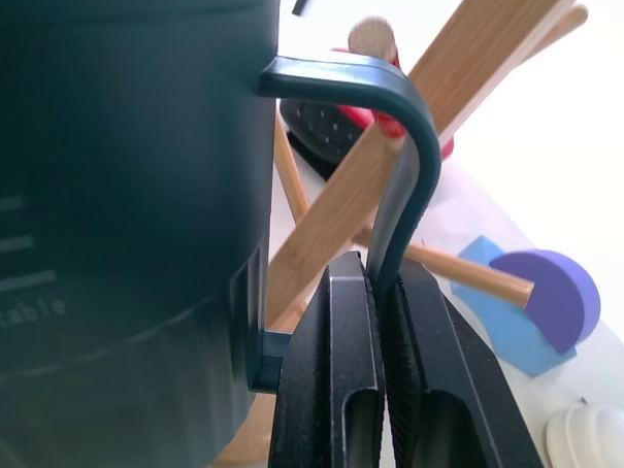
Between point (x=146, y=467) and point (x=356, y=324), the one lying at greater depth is point (x=146, y=467).
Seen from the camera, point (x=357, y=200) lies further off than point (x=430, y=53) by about 0.02m.
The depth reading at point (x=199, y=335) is 0.08m.
